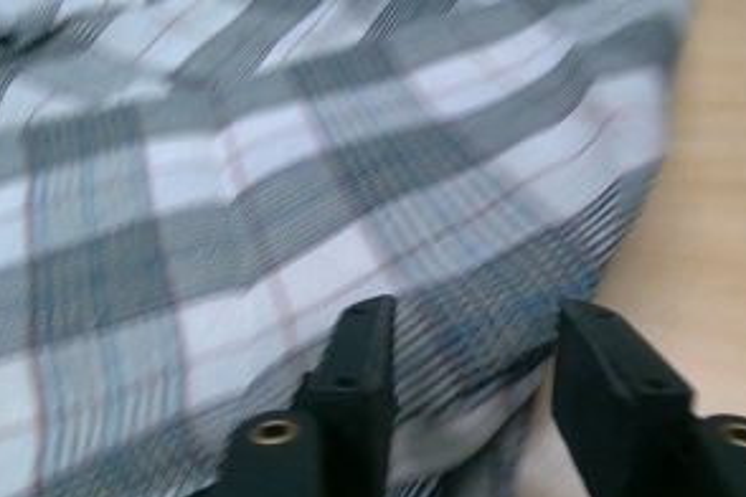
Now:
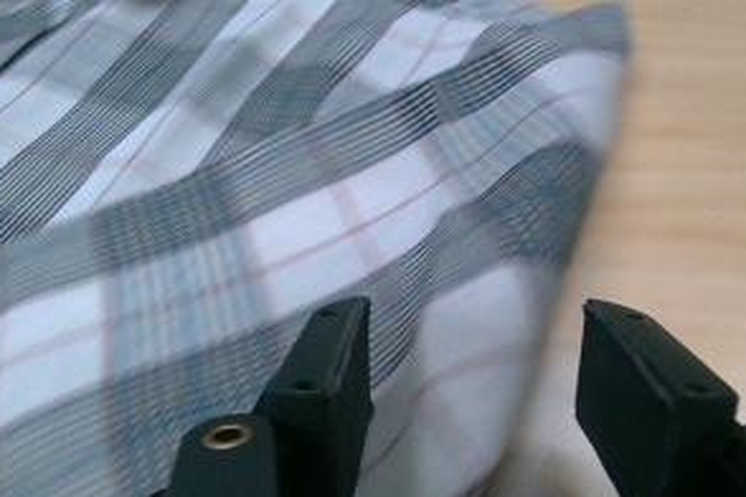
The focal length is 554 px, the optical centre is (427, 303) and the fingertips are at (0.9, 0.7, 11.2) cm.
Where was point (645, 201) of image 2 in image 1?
[709, 159]
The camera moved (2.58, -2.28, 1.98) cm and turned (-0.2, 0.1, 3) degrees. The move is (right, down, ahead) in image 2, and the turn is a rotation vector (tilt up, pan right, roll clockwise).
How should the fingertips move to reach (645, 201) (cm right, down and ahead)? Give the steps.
Same point in image 1: (709, 159)
Lens distortion: small
Without the rotation = (709, 159) rotated by (0.2, -0.1, -3) degrees = (700, 143)
Disparity in y = 143 - 201 = -58 px
Pixels from centre = 143 - 303 = -160 px
Depth = (focal length · move down - pixels from centre · move ahead) / disparity = (554 · (-2.28) - (-160) · 1.98) / (-58) = (-1263.12 - (-316.8)) / (-58) = -946.32 / (-58) = 16.3 cm
Right of the camera = (x - centre x) · depth / focal length = (645 - 427) · 16.3 / 554 = 6.4 cm
Down from the camera = (y - centre y) · depth / focal length = (201 - 303) · 16.3 / 554 = -3.0 cm
Offset = (right, down, depth) - fingertips = (6.4, -3.0, 16.3) - (0.9, 0.7, 11.2) = (5.5, -3.7, 5.1) cm
Is that point where the fingertips would close? no
